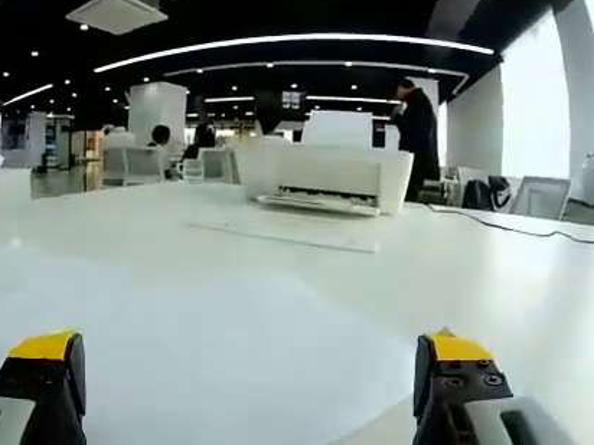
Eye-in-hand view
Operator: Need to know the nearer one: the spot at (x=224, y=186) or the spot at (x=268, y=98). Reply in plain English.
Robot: In the depth comparison of the spot at (x=224, y=186) and the spot at (x=268, y=98), the closer one is the spot at (x=224, y=186).
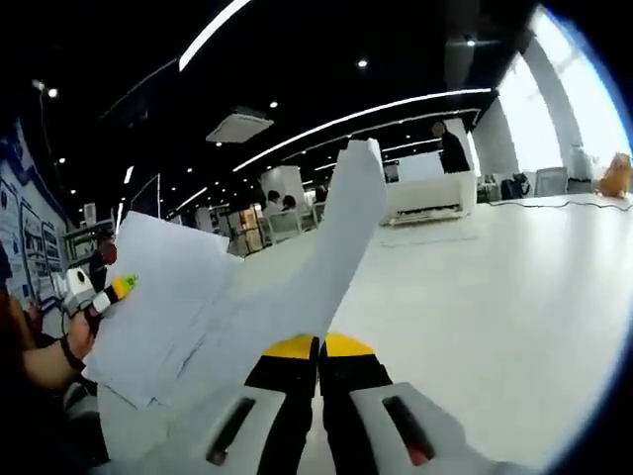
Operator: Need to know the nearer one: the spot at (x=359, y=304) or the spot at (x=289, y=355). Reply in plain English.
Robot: In the depth comparison of the spot at (x=359, y=304) and the spot at (x=289, y=355), the closer one is the spot at (x=289, y=355).
